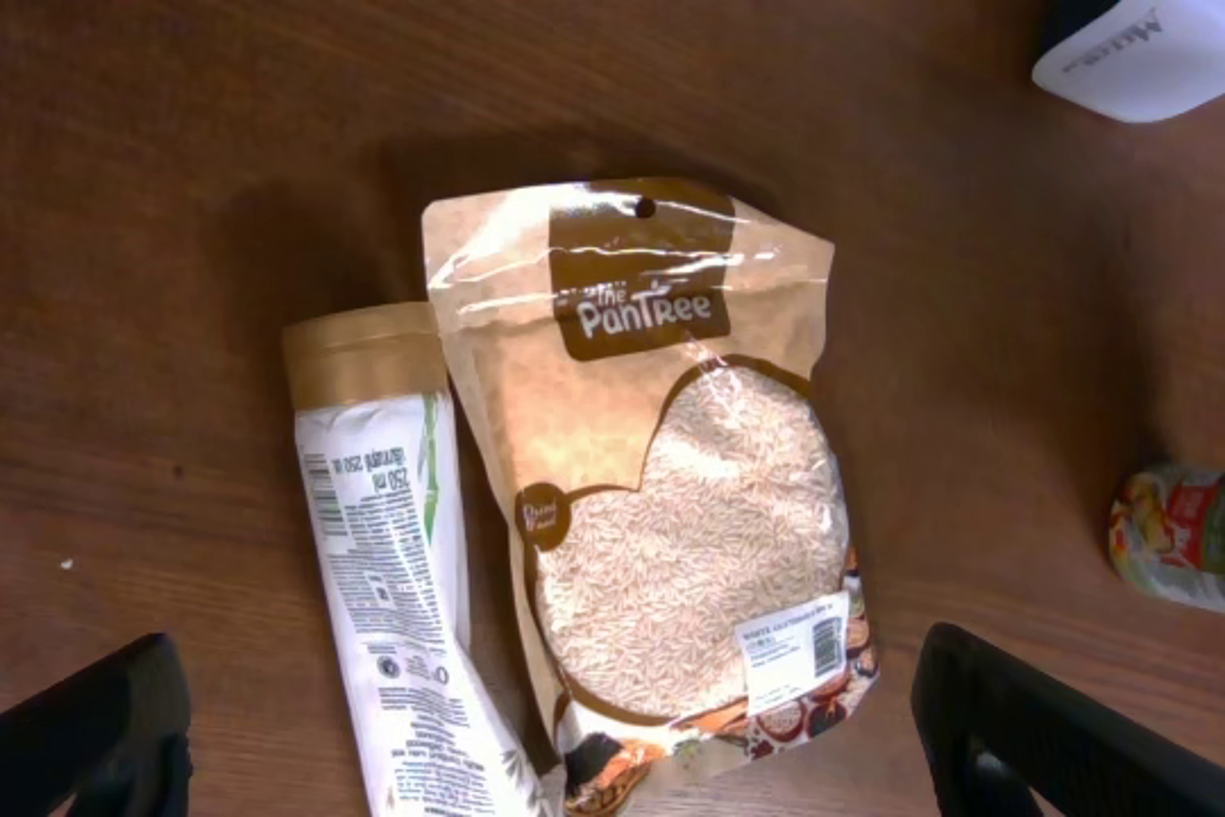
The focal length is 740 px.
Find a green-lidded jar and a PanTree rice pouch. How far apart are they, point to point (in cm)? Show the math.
Green-lidded jar: pixel (1196, 518), depth ≈ 32.4 cm
PanTree rice pouch: pixel (627, 293), depth ≈ 27.3 cm
Difference across the image ≈ 27.5 cm
Depth difference = 32.4 - 27.3 = 5.1 cm
Total distance = sqrt(difference across the image^2 + depth difference^2) = sqrt(27.5^2 + 5.1^2) = 28.0 cm
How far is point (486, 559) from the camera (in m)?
0.270
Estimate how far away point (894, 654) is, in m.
0.327
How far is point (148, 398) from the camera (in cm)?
23.6
